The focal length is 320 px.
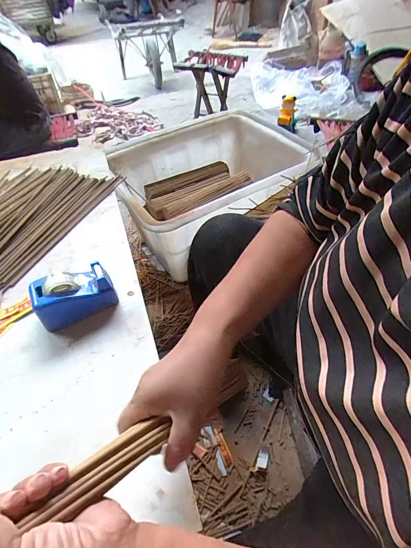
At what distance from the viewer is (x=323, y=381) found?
0.777 feet

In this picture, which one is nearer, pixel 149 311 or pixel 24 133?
pixel 149 311

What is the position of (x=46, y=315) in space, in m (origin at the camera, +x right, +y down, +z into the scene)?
(-0.201, 0.053, 0.401)

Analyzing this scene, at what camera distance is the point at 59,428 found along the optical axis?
1.125ft

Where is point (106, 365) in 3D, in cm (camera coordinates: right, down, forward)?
(-12.0, 11.1, 38.6)

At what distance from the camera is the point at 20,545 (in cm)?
17.0

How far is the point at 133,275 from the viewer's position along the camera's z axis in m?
0.48

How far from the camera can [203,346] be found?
26.8cm

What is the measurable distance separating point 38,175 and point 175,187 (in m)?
0.48

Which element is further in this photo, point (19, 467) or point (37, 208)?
point (37, 208)

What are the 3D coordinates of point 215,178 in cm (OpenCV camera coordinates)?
(3.4, -32.3, 107.8)

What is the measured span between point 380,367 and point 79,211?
0.54m

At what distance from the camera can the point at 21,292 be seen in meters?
0.46

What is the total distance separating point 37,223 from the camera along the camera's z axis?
54.4 centimetres

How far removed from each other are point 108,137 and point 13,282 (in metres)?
1.38

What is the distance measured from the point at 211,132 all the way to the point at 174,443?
104.2cm

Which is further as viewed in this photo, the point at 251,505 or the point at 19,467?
the point at 251,505

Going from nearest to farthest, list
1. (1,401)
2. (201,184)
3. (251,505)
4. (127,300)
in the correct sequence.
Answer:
1. (1,401)
2. (127,300)
3. (251,505)
4. (201,184)

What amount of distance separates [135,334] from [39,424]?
0.462 feet

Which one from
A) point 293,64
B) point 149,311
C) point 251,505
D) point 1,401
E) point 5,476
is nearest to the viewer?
point 5,476

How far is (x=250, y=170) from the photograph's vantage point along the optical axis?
105.5cm

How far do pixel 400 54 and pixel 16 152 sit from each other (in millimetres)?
2202

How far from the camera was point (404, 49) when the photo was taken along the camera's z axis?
1911 millimetres
